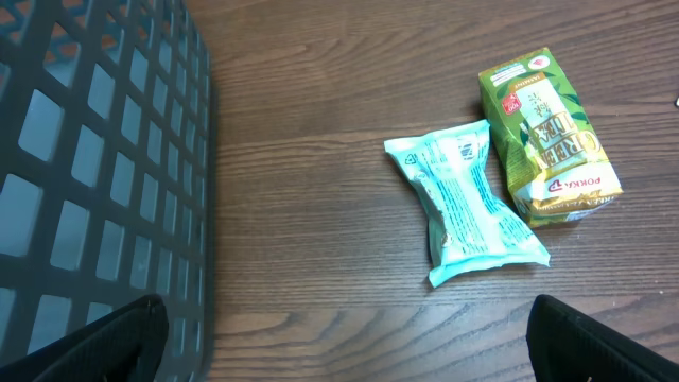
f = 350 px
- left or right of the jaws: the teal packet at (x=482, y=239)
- From what I can see, right.
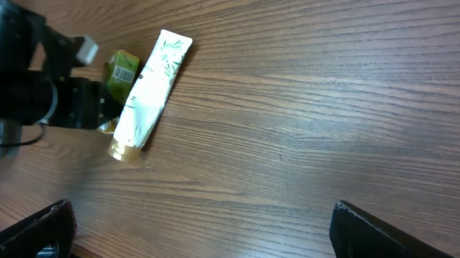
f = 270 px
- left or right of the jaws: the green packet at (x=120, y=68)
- From what I can see, left.
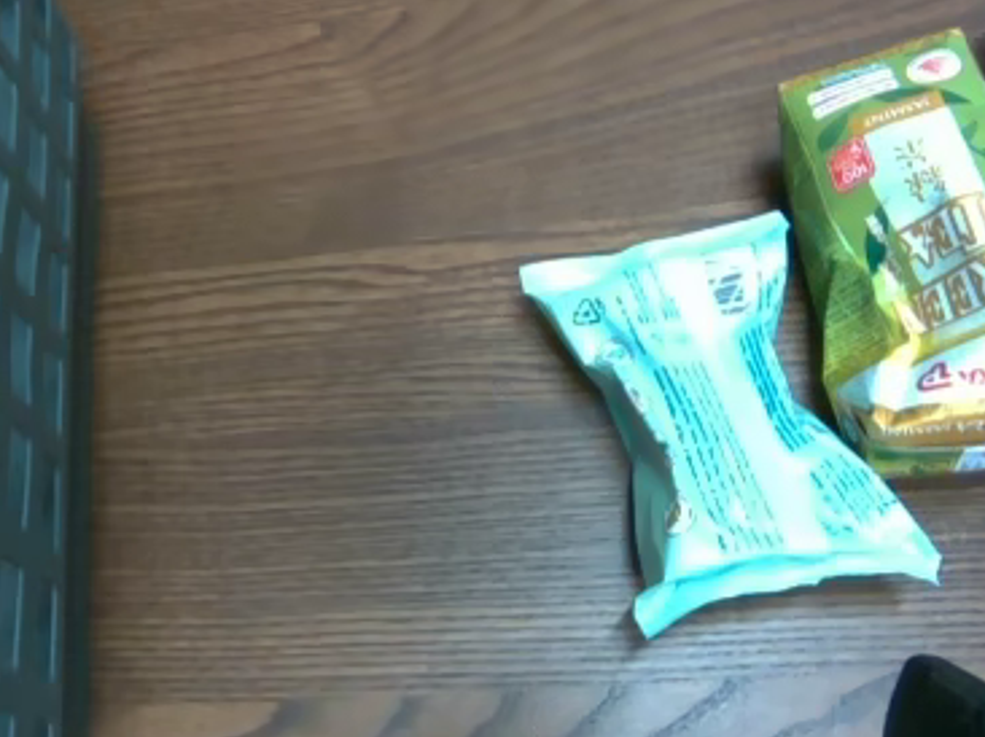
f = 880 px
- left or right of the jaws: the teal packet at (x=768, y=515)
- From what I can see, right.
